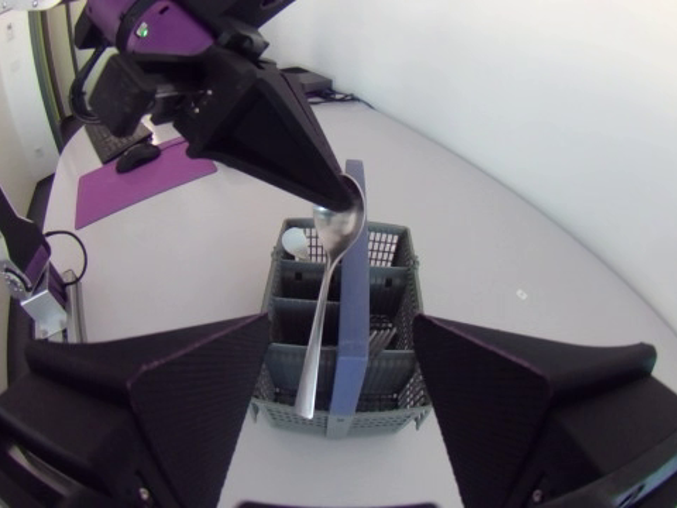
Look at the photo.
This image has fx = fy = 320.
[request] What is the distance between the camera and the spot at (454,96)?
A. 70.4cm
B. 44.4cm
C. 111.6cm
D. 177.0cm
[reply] A
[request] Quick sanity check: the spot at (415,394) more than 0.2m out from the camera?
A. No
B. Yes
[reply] B
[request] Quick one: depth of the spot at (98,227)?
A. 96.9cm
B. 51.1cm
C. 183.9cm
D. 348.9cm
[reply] B
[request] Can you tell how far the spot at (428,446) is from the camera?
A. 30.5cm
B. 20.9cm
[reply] A
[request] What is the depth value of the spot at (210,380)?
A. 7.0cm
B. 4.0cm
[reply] A
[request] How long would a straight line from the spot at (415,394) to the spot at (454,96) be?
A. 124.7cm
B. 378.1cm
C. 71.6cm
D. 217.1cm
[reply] C
